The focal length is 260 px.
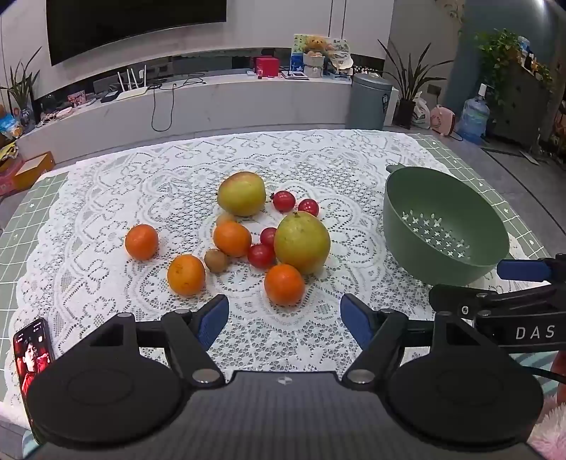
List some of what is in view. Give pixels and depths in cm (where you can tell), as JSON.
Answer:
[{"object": "brown kiwi", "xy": [215, 261], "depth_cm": 30.0}, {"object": "lace cloth", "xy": [312, 160]}, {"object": "green colander", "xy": [446, 226], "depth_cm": 38.3}, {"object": "phone", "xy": [31, 357]}, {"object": "grey bin", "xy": [369, 101], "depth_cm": 138.4}]

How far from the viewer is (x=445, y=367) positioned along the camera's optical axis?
56mm

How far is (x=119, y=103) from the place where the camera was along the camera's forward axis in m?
1.211

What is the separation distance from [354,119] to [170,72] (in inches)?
49.67

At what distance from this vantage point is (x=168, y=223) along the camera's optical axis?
0.364 metres

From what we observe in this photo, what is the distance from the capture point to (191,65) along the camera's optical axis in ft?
4.747

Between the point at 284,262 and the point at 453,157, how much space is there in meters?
0.632

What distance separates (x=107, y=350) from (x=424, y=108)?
2333 mm

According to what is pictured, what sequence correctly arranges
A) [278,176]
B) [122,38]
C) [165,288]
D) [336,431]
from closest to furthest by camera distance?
[336,431], [165,288], [278,176], [122,38]

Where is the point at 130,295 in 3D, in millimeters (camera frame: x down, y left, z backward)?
(71, 187, -276)

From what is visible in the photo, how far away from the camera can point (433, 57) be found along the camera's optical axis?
1.597m

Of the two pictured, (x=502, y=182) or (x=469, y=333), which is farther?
(x=502, y=182)

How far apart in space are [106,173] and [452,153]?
89.5 centimetres

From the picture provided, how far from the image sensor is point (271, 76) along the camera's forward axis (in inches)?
57.70

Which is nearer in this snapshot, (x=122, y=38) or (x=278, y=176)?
(x=278, y=176)

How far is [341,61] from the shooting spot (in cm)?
151.8

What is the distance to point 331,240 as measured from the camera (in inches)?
14.11

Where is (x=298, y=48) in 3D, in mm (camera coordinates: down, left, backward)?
(-1275, -93, -1457)
